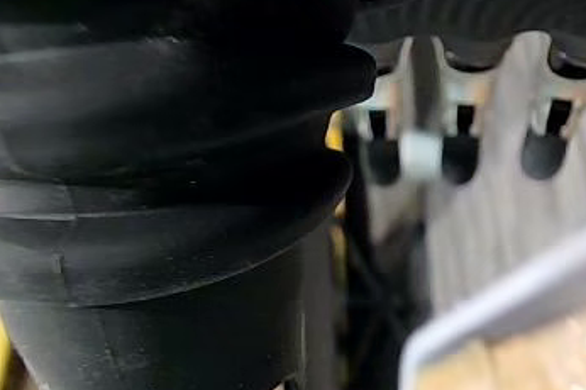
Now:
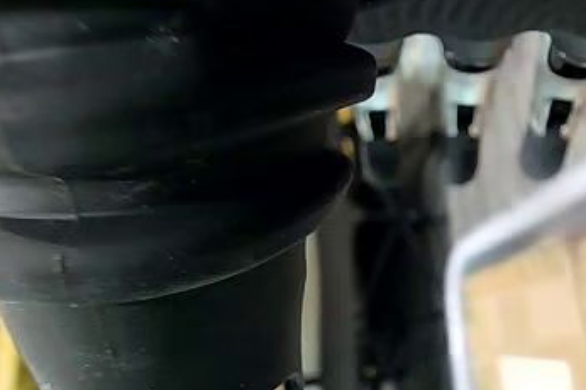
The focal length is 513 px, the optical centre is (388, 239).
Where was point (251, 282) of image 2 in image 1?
on the gripper
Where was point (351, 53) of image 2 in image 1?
on the gripper
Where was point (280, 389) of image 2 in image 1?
on the gripper
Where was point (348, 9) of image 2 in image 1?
on the gripper
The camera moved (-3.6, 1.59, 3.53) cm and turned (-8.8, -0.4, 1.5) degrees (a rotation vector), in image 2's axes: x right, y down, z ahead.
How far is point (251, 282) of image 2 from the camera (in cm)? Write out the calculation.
In image 1: it moves with the camera, so can't triangulate
Estimated depth ≈ 6.5 cm
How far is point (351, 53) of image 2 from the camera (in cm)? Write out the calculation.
In image 1: it moves with the camera, so can't triangulate
Estimated depth ≈ 6.6 cm
